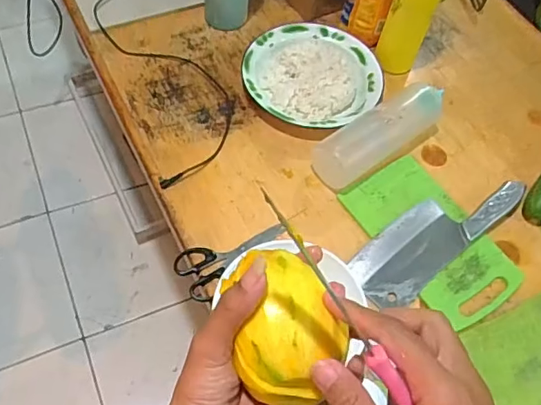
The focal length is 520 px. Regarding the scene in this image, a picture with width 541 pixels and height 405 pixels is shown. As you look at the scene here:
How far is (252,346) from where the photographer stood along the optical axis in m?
0.323

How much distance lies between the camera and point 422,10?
30.06 inches

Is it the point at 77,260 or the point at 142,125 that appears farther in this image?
the point at 77,260

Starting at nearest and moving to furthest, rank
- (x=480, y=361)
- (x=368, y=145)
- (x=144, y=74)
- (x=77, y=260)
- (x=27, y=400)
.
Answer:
(x=480, y=361) → (x=368, y=145) → (x=144, y=74) → (x=27, y=400) → (x=77, y=260)

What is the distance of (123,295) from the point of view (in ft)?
4.600

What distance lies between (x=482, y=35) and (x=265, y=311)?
2.652 feet

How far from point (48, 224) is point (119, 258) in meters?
0.240

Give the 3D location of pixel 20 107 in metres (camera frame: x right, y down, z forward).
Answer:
(-0.814, -0.311, 1.683)

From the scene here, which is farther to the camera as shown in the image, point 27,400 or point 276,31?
point 27,400

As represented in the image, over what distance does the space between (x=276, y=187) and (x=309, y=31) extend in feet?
0.980

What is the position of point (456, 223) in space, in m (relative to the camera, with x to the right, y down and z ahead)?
(0.248, 0.028, 0.691)

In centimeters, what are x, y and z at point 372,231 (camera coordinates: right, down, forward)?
(13.6, 3.8, 68.7)

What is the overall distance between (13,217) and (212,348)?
1381 millimetres

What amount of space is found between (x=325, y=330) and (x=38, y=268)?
1.312m

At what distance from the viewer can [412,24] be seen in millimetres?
781

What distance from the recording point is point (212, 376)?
0.323 meters

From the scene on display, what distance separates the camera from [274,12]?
90.6 cm

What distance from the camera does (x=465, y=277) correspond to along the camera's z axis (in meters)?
0.664

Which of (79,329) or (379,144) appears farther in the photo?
(79,329)

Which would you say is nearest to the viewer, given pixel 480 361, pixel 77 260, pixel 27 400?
pixel 480 361

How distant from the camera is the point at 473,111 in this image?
0.828 m

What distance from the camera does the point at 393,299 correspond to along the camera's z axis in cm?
63.9

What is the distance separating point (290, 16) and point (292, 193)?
38.1 centimetres
